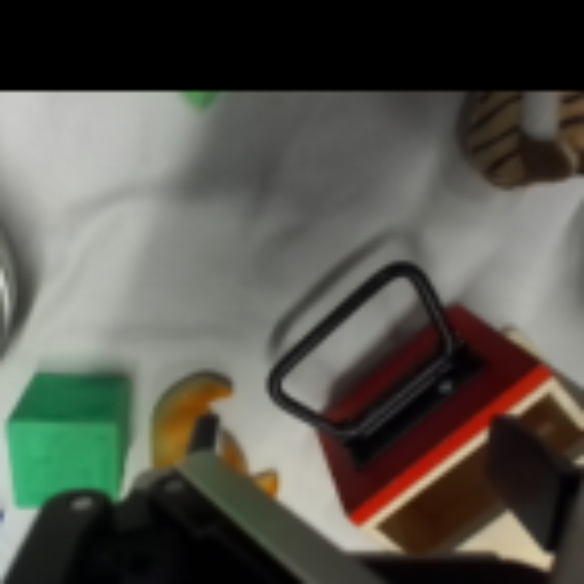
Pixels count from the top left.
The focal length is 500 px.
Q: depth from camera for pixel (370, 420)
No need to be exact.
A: Estimated at 274 millimetres.
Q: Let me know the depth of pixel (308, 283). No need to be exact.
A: 301 millimetres, roughly.
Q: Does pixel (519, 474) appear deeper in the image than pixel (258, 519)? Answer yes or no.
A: Yes
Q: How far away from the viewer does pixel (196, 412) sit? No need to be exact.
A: Around 297 millimetres.
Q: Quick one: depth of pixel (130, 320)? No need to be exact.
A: It's roughly 287 millimetres from the lens.
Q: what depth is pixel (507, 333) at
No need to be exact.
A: 330 millimetres from the camera.
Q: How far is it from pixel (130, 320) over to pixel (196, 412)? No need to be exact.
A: That's roughly 68 millimetres.
